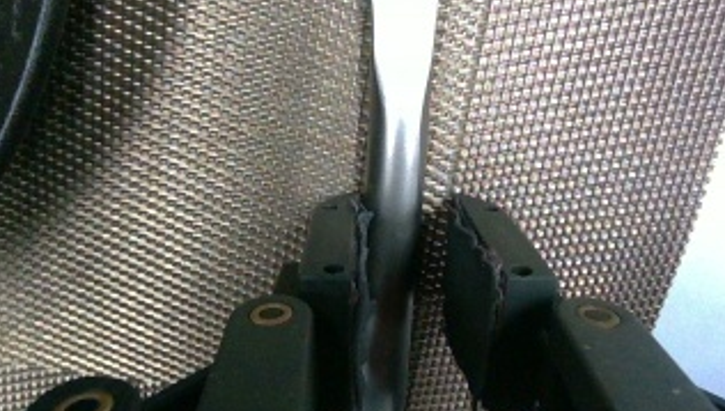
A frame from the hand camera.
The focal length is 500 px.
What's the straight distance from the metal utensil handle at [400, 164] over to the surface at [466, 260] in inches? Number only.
0.9
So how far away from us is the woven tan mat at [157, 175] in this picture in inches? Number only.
4.0
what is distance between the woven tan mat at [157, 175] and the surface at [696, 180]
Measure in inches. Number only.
4.4
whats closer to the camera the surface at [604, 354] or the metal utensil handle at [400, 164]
surface at [604, 354]
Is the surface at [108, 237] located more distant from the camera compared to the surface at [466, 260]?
yes
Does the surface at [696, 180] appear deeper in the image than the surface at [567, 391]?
yes
